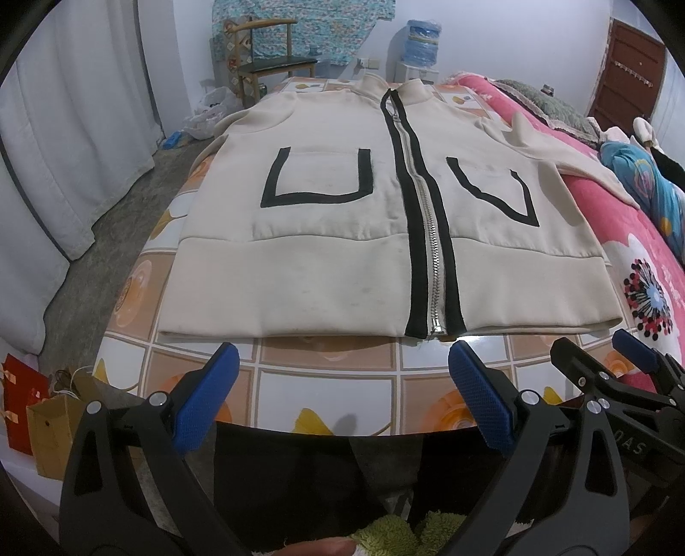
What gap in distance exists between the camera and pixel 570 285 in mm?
212

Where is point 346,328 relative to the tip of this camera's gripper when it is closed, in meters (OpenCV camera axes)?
(0.001, 0.004, 0.051)

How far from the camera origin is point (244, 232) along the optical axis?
233 mm

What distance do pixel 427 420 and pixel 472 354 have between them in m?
0.10

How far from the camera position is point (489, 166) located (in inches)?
13.07

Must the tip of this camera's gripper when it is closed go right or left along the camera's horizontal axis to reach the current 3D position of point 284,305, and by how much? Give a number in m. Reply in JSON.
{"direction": "left", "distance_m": 0.044}

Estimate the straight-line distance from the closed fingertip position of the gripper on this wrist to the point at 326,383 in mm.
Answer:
60

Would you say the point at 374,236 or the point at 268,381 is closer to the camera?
the point at 268,381

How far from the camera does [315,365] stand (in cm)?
17.8

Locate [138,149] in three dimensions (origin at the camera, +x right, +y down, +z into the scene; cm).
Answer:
(-121.2, -72.7, 105.4)

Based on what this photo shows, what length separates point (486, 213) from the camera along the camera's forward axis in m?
0.26

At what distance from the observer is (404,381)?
17.3cm

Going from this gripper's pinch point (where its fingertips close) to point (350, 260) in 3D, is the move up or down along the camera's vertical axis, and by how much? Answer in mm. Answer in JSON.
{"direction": "up", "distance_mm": 45}

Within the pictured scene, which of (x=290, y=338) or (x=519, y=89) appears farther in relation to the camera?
(x=519, y=89)

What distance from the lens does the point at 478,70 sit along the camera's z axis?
145.6cm

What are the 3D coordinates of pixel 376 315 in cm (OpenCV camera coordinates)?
(2.3, 3.1, 18.8)

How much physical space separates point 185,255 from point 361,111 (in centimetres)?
39.6

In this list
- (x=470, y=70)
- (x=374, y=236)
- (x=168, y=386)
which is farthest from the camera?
(x=470, y=70)

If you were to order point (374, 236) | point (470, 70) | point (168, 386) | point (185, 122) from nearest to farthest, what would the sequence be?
point (168, 386)
point (374, 236)
point (185, 122)
point (470, 70)

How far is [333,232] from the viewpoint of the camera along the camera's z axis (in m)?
0.24

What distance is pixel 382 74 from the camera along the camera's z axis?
1678mm

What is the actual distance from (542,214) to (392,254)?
242mm

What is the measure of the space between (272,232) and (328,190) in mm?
79

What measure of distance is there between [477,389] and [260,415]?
0.479 ft

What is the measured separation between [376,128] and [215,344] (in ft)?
1.24

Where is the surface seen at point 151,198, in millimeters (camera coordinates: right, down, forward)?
(-979, -376, 1029)
